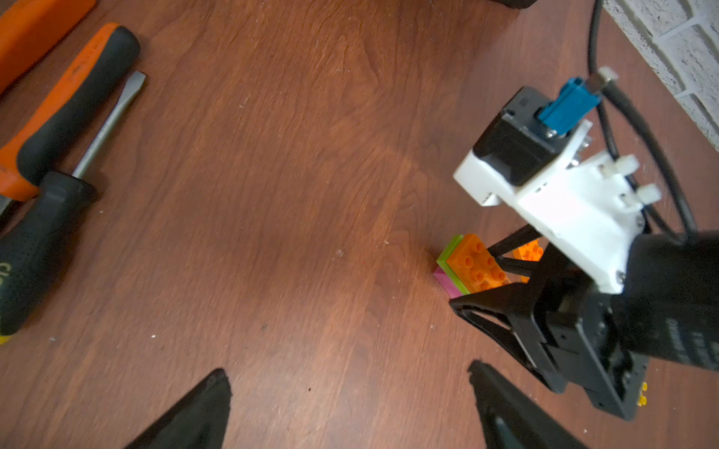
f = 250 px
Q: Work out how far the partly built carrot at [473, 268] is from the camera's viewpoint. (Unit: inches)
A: 8.4 in
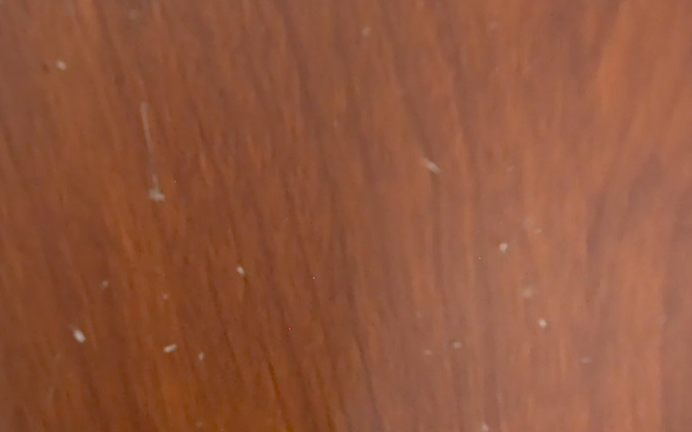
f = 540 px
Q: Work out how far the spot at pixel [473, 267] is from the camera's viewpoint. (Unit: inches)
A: 3.9 in
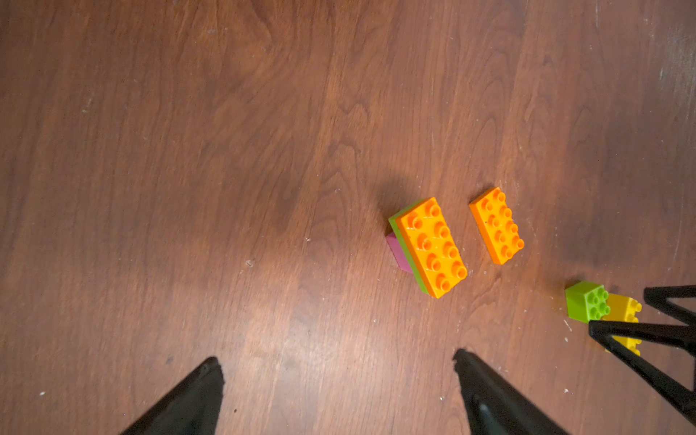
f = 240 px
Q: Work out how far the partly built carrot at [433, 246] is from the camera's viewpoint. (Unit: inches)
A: 7.0 in
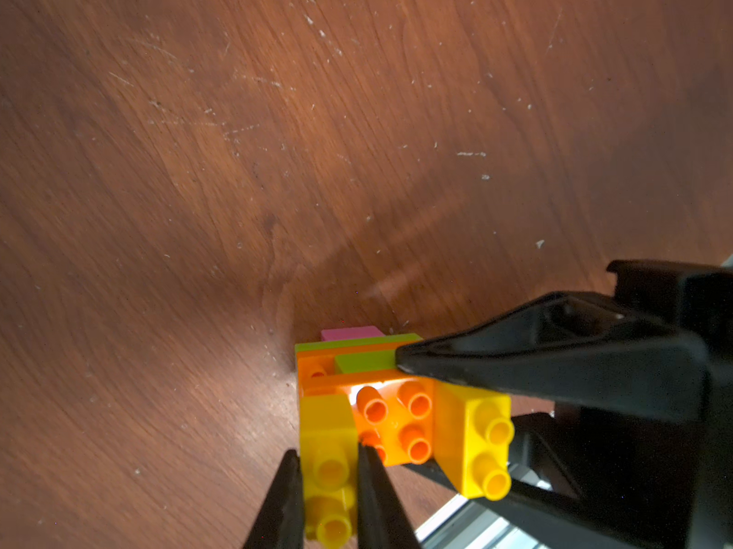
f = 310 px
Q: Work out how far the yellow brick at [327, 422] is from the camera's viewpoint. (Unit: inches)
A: 3.2 in
